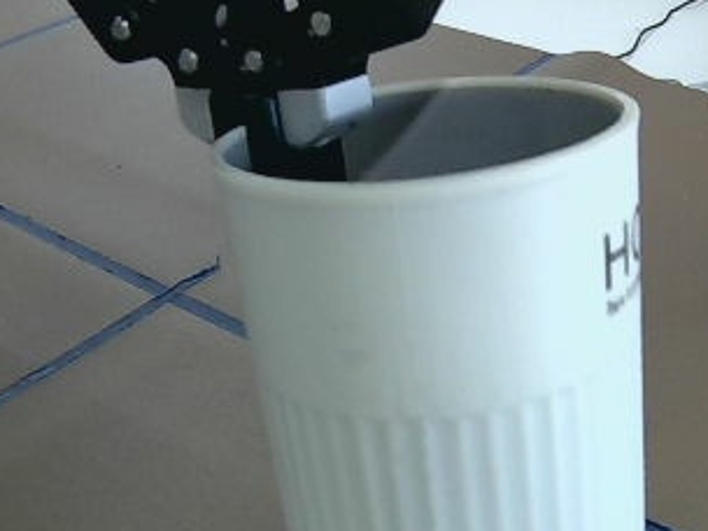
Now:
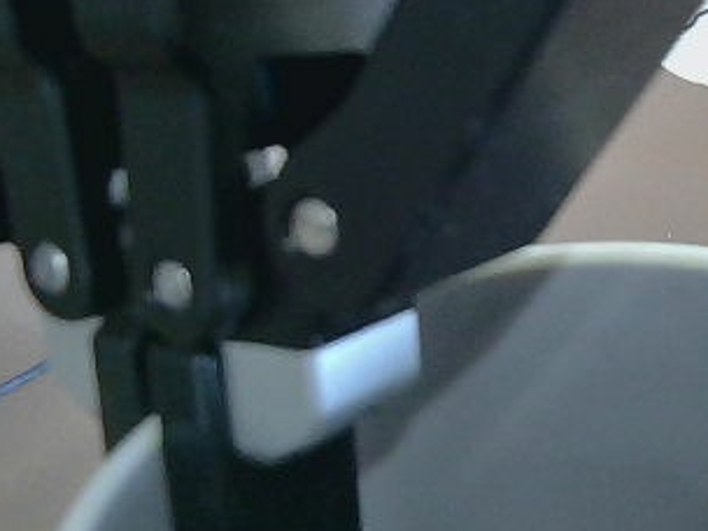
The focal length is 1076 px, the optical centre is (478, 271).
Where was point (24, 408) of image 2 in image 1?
[3, 425]
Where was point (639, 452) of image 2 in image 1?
moved
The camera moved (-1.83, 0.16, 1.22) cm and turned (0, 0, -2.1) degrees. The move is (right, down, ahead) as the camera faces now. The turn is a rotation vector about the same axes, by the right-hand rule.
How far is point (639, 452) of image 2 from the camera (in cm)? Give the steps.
Match in image 1: it moved, so can't triangulate
Depth by eye ≈ 14.6 cm
